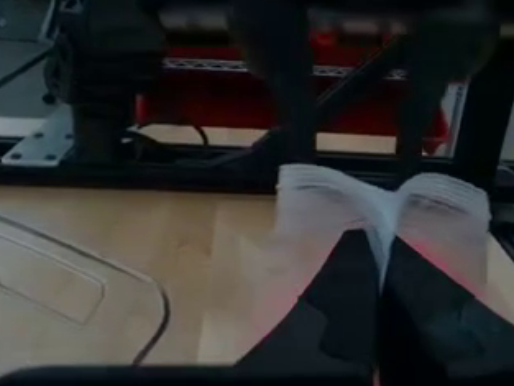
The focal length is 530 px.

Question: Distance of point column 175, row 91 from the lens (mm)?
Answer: About 1789 mm.

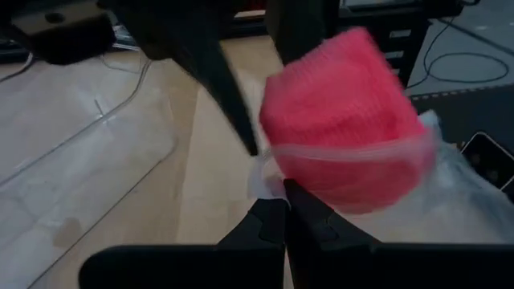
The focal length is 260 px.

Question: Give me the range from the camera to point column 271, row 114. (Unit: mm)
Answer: 99 mm or so.

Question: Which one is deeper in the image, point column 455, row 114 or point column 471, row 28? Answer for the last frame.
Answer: Point column 471, row 28 is the more distant one.

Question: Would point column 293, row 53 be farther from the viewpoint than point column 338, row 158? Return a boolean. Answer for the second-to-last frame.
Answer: False

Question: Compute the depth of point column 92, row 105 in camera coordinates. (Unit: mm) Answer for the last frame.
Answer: I'd estimate 377 mm.

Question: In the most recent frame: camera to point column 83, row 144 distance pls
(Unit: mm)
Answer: Point column 83, row 144 sits about 309 mm away.

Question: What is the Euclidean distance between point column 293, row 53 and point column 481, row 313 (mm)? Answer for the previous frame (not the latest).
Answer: Close to 148 mm.

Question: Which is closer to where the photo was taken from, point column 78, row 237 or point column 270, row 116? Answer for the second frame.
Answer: Point column 270, row 116 is closest.

